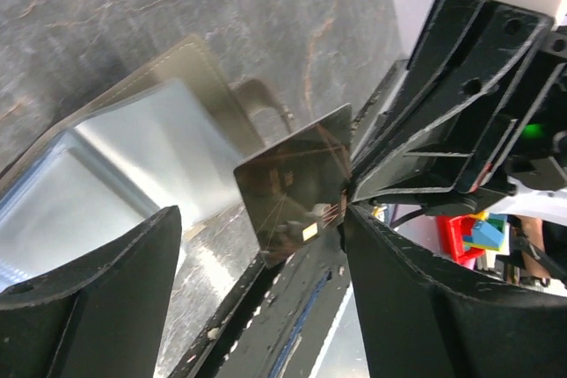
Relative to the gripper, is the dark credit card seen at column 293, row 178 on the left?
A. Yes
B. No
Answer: B.
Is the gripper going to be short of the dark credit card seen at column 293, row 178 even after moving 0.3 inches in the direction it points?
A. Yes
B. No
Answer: A.
